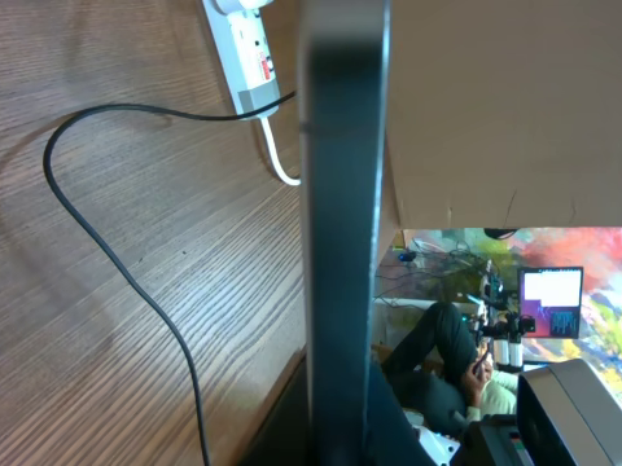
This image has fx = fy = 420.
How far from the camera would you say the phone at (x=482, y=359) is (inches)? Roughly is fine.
~71 in
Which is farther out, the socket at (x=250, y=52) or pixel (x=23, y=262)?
the socket at (x=250, y=52)
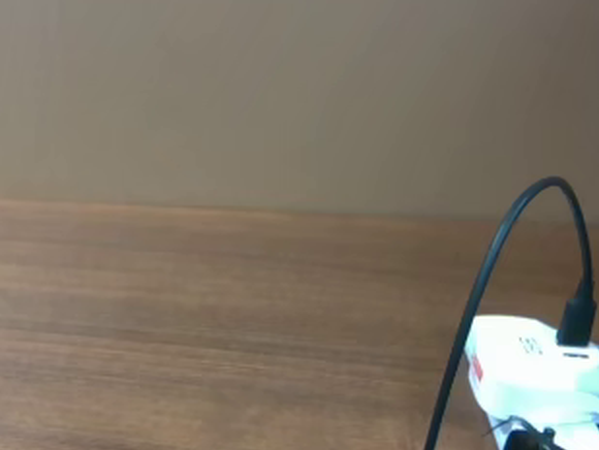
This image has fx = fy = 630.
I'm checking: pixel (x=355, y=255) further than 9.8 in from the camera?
yep
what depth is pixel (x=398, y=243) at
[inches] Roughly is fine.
~23 in
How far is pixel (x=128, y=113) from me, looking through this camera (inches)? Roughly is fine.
~24 in
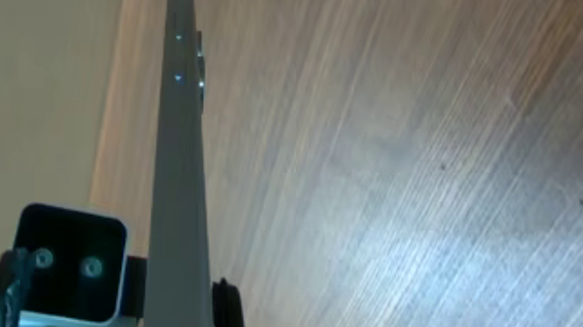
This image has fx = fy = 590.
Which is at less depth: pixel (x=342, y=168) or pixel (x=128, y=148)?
pixel (x=342, y=168)
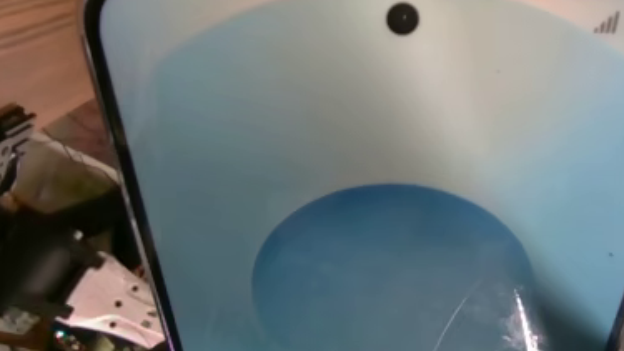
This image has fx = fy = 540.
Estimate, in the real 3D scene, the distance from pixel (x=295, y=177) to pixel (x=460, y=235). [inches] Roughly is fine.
~1 in
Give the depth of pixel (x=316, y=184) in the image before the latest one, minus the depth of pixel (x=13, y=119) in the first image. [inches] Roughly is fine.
9 in
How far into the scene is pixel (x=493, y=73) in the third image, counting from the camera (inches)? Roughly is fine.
~15 in
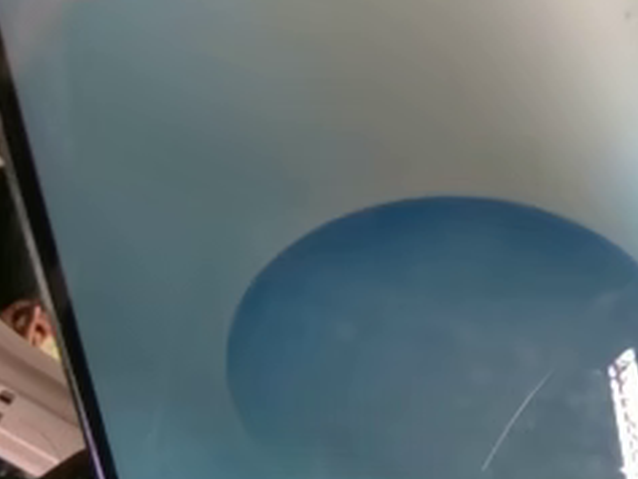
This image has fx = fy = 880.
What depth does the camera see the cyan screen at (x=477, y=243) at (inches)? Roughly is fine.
~3 in
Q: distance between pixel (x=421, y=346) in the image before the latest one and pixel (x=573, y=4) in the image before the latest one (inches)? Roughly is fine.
~2 in
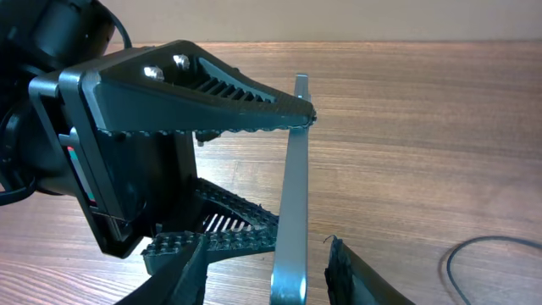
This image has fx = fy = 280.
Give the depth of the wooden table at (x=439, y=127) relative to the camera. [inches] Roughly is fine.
~18 in
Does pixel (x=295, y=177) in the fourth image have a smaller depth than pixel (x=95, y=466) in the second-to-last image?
yep
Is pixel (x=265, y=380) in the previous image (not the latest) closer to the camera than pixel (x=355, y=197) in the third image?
yep
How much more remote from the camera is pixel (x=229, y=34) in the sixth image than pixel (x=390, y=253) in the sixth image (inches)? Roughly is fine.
~8 in
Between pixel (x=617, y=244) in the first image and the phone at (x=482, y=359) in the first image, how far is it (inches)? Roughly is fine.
~39 in
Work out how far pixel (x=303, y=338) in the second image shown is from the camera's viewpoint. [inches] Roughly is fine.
~18 in
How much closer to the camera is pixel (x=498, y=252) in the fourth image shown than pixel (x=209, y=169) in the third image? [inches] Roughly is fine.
19 in
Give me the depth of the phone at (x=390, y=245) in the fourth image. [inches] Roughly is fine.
~3 in
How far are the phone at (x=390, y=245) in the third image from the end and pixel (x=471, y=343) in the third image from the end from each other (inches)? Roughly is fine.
~1 in
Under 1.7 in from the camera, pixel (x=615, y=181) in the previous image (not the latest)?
nope
